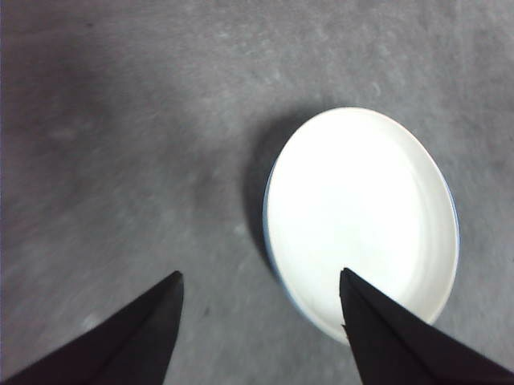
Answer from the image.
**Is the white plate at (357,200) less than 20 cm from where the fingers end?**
no

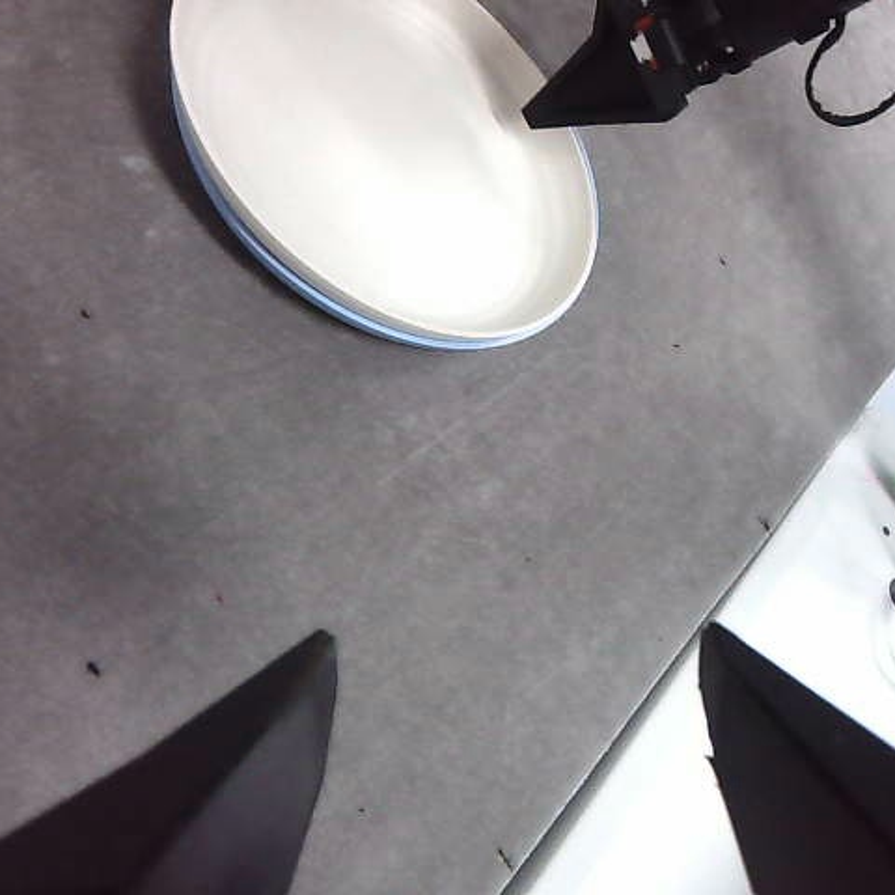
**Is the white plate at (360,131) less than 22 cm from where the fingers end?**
no

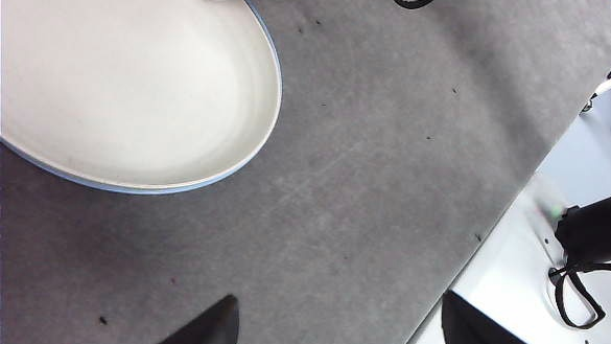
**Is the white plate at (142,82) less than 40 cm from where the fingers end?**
yes

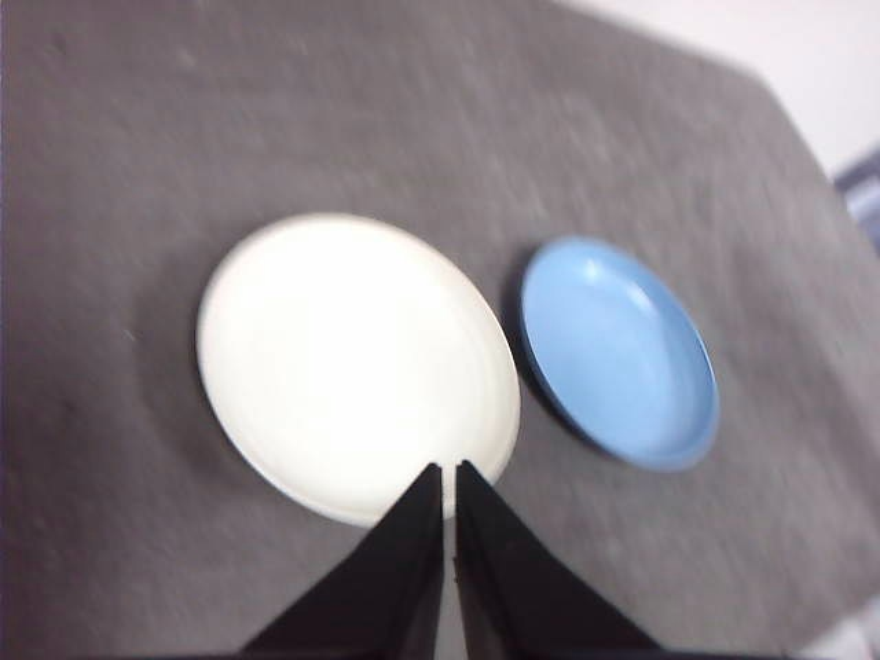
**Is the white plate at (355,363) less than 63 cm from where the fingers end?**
yes

